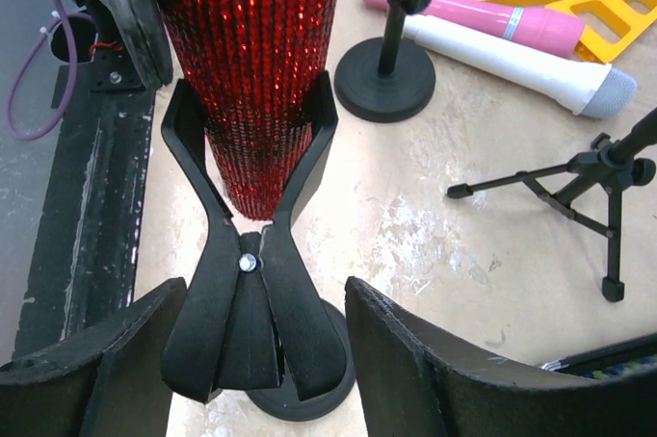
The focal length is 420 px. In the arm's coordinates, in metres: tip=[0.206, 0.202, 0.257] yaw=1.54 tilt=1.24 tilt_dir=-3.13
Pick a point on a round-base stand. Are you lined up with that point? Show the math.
Round-base stand: pixel (278, 401)
Going straight down, the gripper lands at: (262, 310)
Error right in the image: about -0.012 m (measured parallel to the ground, though from here the point appears right of the landing spot)
Error up in the image: about -0.018 m
Image right, in the arm's axes = (cos(yaw), sin(yaw)) = (cos(1.54), sin(1.54)) = (0.031, 1.000)
Image up, in the arm's axes = (-sin(yaw), cos(yaw)) = (-1.000, 0.031)
Move = error right * image right + error up * image up = -0.012 * (0.031, 1.000) + (-0.018) * (-1.000, 0.031) = (0.018, -0.013) m
New position = tip + move = (0.206, 0.202) + (0.018, -0.013) = (0.224, 0.189) m
Distance to move = sqrt(0.018^2 + (-0.013)^2) = 0.022 m
Lined up (within 0.02 m)? 0.022 >= 0.02, so no
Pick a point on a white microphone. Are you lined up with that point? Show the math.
White microphone: pixel (591, 87)
Going straight down, the gripper lands at: (262, 310)
Error right in the image: about 0.291 m
Error up in the image: about 0.255 m
Image right, in the arm's axes = (cos(yaw), sin(yaw)) = (cos(1.54), sin(1.54)) = (0.031, 1.000)
Image up, in the arm's axes = (-sin(yaw), cos(yaw)) = (-1.000, 0.031)
Move = error right * image right + error up * image up = 0.291 * (0.031, 1.000) + 0.255 * (-1.000, 0.031) = (-0.246, 0.299) m
New position = tip + move = (0.206, 0.202) + (-0.246, 0.299) = (-0.040, 0.501) m
Distance to move = sqrt((-0.246)^2 + 0.299^2) = 0.387 m
Lined up (within 0.02 m)? 0.387 >= 0.02, so no
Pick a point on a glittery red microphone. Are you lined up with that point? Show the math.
Glittery red microphone: pixel (238, 29)
Going straight down, the gripper lands at: (262, 310)
Error right in the image: about 0.005 m (measured parallel to the ground, though from here the point appears left of the landing spot)
Error up in the image: about 0.033 m
Image right, in the arm's axes = (cos(yaw), sin(yaw)) = (cos(1.54), sin(1.54)) = (0.031, 1.000)
Image up, in the arm's axes = (-sin(yaw), cos(yaw)) = (-1.000, 0.031)
Move = error right * image right + error up * image up = 0.005 * (0.031, 1.000) + 0.033 * (-1.000, 0.031) = (-0.033, 0.006) m
New position = tip + move = (0.206, 0.202) + (-0.033, 0.006) = (0.173, 0.208) m
Distance to move = sqrt((-0.033)^2 + 0.006^2) = 0.034 m
Lined up (within 0.02 m)? 0.034 >= 0.02, so no
